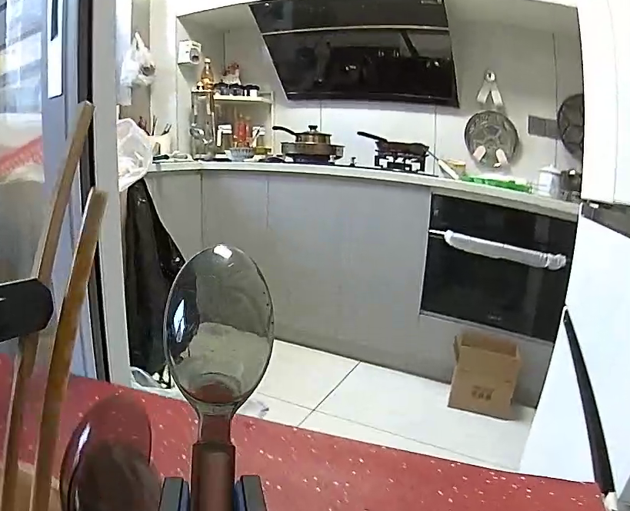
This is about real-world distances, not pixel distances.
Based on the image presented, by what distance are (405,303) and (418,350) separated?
19.2 cm

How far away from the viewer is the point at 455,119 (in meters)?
2.098

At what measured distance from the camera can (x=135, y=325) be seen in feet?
2.756

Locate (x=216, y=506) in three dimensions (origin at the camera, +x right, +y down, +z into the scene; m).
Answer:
(-0.022, 0.059, 0.100)

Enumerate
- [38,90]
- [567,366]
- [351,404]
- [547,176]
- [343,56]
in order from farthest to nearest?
[343,56]
[547,176]
[351,404]
[567,366]
[38,90]

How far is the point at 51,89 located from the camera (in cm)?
46.7

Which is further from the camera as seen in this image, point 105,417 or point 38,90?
point 38,90

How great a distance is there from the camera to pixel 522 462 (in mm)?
1182

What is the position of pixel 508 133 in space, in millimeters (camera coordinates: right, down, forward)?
(896, -593, 2003)

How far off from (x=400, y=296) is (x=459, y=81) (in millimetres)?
1071

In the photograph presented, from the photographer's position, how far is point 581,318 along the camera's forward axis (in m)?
0.881

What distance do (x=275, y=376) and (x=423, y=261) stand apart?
71.4 centimetres

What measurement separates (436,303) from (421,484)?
4.792 feet

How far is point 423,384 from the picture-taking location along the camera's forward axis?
5.826ft

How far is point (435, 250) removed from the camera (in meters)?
1.745

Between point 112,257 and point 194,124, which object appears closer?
point 112,257

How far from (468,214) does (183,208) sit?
1222 mm

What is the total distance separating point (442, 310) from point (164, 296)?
1.183 meters

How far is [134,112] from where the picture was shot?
2219mm

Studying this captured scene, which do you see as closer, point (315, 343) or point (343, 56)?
point (315, 343)

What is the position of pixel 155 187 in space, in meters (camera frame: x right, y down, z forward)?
(-0.673, -0.313, 1.971)

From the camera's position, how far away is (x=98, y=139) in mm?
492

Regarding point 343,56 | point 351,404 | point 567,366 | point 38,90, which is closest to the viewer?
point 38,90
